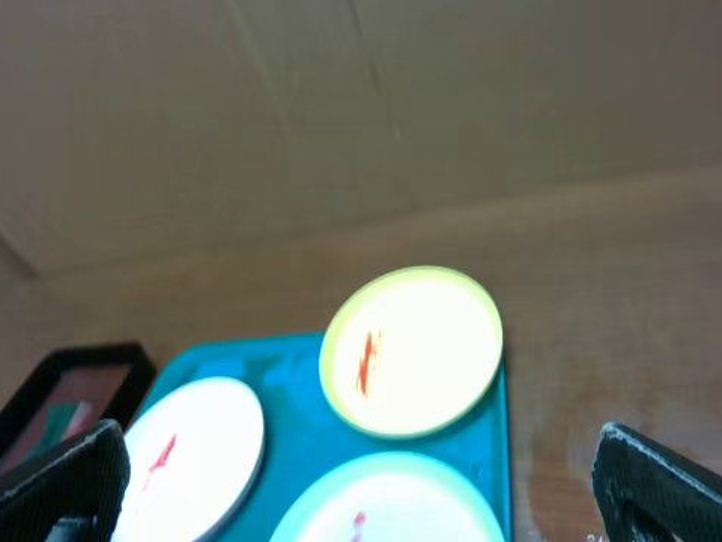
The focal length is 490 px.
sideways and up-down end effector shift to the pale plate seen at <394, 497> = Right: 3cm / down: 26cm.
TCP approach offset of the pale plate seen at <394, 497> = 21cm.
